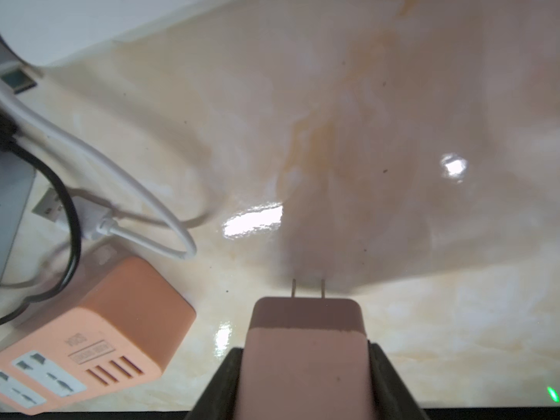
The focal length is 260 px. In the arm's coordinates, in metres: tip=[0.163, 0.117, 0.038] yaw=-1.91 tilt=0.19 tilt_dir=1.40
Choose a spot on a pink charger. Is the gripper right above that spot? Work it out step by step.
Pink charger: at (305, 377)
Spot straight below the gripper: (316, 294)
Gap right in the picture ≈ 0.003 m
Gap up in the picture ≈ 0.013 m (measured in the arm's xy plane; from this camera angle, the point appears below the landing spot)
Picture right, in the arm's axes = (cos(yaw), sin(yaw)) = (cos(-1.91), sin(-1.91)) = (-0.333, -0.943)
Picture up, in the arm's axes = (-sin(yaw), cos(yaw)) = (0.943, -0.333)
Move = gap right × picture right + gap up × picture up = 0.003 × (-0.333, -0.943) + 0.013 × (0.943, -0.333) = (0.011, -0.007) m
New position = tip + move = (0.163, 0.117) + (0.011, -0.007) = (0.174, 0.110) m
Length of the move = √(0.011² + (-0.007)²) = 0.013 m
Lined up (within 0.02 m)? 0.013 < 0.02, so yes
